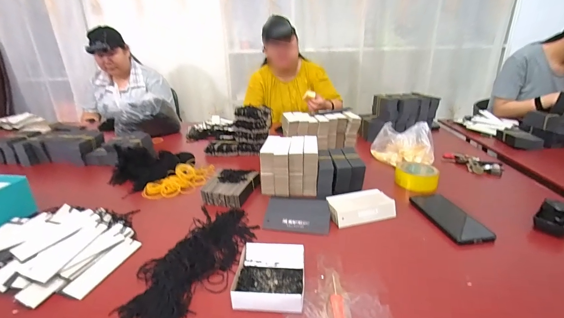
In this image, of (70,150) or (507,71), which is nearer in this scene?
(70,150)

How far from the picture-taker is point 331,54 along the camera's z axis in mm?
1778

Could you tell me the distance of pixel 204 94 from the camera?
1.979 meters

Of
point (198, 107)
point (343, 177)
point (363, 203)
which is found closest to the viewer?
point (363, 203)

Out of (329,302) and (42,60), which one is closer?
(329,302)

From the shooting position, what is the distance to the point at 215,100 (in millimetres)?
1989

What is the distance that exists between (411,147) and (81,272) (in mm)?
776

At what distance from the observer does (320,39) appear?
1842 millimetres

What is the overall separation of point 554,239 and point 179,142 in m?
1.139

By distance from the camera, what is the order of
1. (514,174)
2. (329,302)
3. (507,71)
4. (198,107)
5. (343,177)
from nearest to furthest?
(329,302) < (343,177) < (514,174) < (507,71) < (198,107)

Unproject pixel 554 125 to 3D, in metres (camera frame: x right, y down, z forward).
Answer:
(0.814, -0.099, 0.871)

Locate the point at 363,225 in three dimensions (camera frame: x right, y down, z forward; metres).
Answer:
(0.159, 0.129, 0.568)

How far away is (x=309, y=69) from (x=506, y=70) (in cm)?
93.1

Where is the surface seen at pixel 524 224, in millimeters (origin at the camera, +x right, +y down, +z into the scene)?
(489, 132, 589)

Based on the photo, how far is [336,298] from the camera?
1.314 ft

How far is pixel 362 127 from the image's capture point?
1.075 meters

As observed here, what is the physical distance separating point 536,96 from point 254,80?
131.7cm

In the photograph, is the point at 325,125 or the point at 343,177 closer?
the point at 343,177

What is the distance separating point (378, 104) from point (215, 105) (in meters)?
1.247

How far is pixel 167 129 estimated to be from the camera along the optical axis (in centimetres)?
118.4

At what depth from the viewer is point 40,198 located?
0.904 metres

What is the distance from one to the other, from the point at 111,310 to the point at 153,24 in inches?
72.87

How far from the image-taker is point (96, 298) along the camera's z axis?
1.378ft
